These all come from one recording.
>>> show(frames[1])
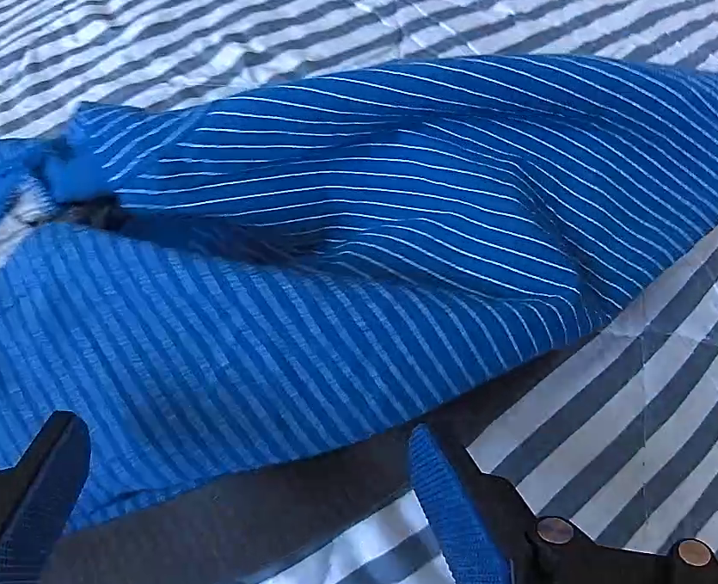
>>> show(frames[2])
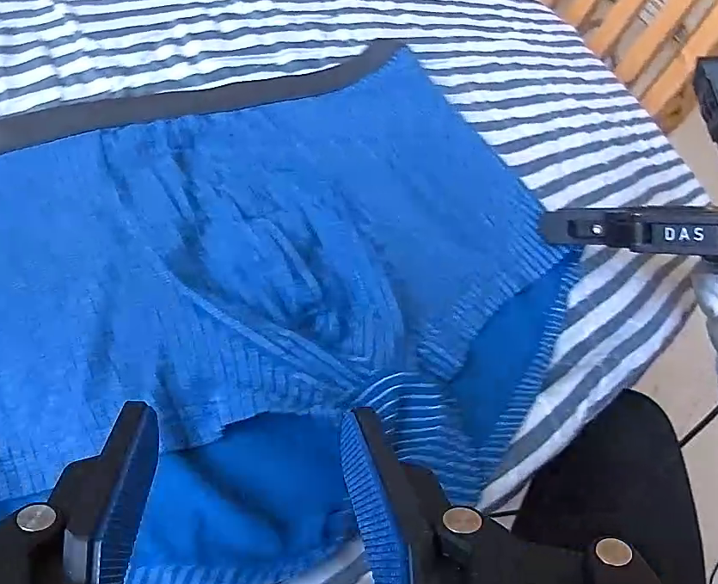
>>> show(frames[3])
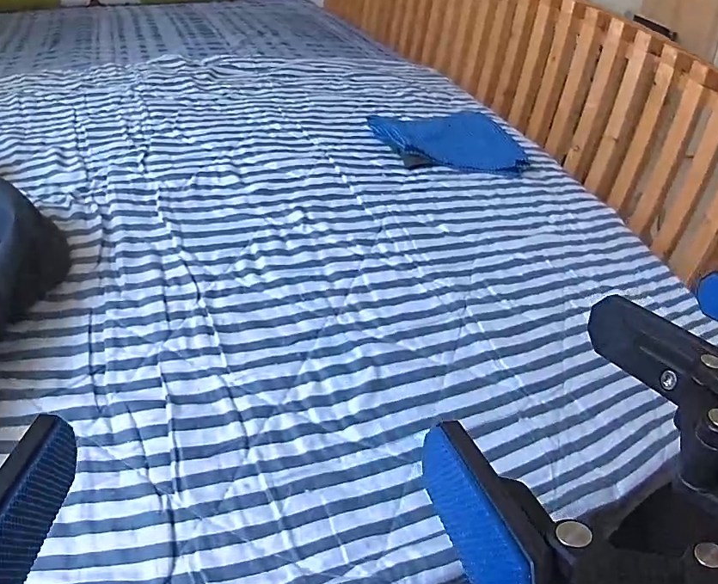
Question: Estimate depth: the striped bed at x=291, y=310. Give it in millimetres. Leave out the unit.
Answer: 425

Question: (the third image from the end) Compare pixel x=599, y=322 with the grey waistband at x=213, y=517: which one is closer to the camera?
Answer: grey waistband at x=213, y=517

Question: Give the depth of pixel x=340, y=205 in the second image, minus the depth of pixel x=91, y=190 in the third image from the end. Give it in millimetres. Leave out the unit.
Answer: 128

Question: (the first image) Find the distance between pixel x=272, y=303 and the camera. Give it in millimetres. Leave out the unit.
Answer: 142

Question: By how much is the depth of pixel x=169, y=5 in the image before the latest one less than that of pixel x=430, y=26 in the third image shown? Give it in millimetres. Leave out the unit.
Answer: 699

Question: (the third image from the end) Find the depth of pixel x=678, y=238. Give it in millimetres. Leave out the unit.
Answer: 187

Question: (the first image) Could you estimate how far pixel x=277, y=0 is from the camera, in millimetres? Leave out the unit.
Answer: 278

